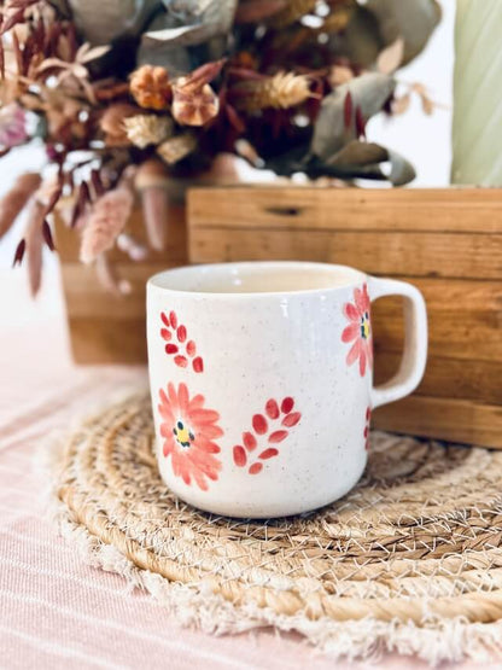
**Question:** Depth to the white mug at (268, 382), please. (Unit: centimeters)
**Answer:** ~35.5 centimetres

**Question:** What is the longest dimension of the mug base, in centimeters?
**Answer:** ~6.4 centimetres

